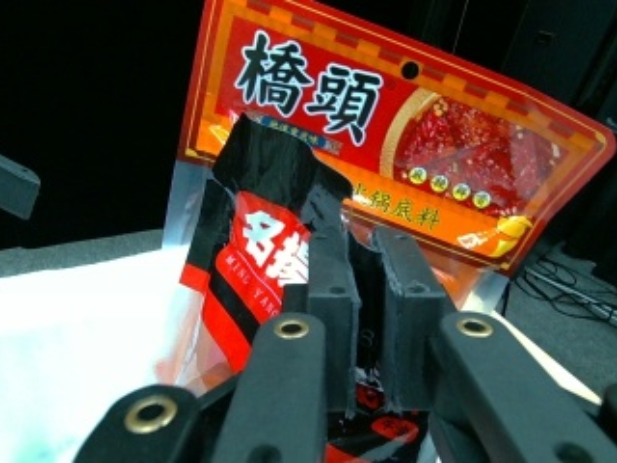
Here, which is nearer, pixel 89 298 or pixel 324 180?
pixel 324 180

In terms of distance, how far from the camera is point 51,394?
0.758 ft

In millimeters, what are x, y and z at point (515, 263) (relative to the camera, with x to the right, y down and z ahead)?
(108, 17, 215)

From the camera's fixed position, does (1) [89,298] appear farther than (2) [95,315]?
Yes

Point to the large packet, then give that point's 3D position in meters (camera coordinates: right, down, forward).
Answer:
(407, 116), at (0.046, -0.053, 0.192)

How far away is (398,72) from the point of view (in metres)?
0.184

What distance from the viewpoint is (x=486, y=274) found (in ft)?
0.710

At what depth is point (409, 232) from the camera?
0.694 ft

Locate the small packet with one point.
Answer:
(253,244)

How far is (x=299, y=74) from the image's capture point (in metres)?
0.191

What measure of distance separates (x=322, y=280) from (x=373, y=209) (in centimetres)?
13.4

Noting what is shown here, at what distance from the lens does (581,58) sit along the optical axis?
3.906 feet

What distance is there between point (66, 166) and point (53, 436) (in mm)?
959

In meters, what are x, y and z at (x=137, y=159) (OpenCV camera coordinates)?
(-0.462, -0.197, 1.152)

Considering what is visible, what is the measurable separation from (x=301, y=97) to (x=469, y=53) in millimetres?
1250

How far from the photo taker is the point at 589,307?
5.396 feet

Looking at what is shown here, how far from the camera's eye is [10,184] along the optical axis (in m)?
0.215

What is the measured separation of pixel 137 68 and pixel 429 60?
3.310 ft

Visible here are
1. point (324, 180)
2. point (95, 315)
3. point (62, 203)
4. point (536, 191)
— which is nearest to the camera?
point (324, 180)
